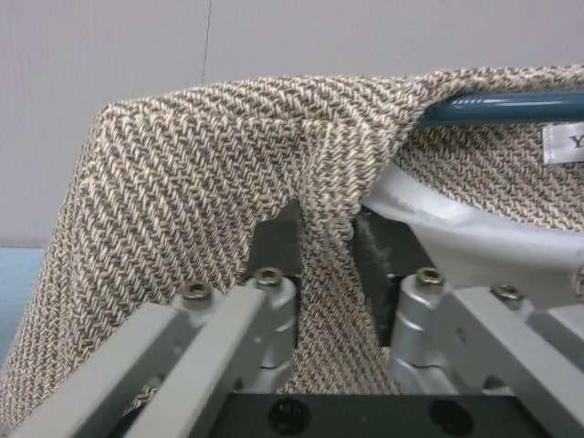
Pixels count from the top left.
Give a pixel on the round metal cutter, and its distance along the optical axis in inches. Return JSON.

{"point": null, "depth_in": null}

